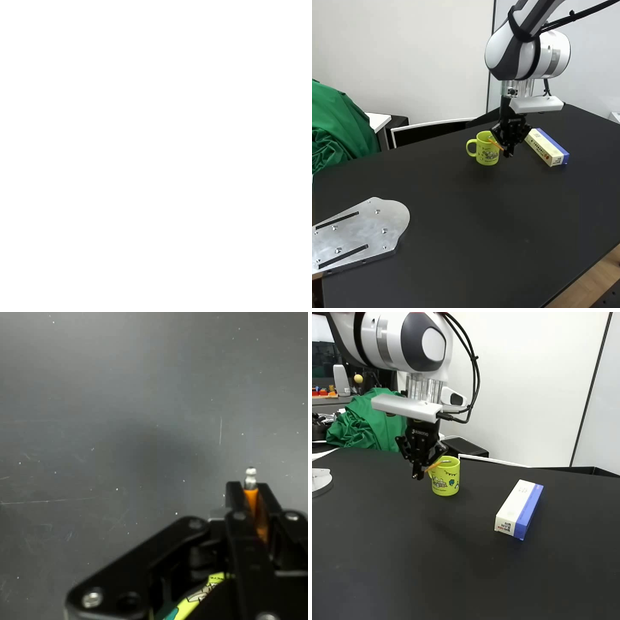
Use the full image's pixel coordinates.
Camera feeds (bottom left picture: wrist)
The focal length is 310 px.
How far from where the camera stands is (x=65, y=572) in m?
0.296

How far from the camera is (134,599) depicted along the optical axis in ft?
0.288

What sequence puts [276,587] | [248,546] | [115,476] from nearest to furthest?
[276,587]
[248,546]
[115,476]

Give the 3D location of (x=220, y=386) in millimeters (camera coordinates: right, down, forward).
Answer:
(56, -67, 257)

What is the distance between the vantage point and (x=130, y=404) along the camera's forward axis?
264 millimetres

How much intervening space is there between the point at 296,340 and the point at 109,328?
0.497 ft

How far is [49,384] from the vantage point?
0.865ft

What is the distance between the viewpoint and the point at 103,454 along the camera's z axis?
0.273 meters

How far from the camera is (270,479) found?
27.1 centimetres

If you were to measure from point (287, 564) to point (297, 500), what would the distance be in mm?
182

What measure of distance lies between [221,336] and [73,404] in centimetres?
13.2

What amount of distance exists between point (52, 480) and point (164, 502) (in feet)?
0.317

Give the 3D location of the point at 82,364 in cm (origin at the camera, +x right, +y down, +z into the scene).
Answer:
(-5.6, -8.1, 25.9)

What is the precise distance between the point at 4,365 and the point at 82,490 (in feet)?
0.378

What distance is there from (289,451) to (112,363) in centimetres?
16.8

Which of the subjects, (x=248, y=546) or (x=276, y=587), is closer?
(x=276, y=587)

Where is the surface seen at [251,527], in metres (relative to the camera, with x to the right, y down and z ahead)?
(0.037, 0.024, 0.115)

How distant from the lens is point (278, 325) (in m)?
0.246

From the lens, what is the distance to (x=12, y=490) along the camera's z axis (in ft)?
0.926

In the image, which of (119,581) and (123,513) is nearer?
(119,581)

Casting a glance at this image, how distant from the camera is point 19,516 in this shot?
287 mm

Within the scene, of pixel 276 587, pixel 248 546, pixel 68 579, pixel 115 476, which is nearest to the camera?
pixel 276 587
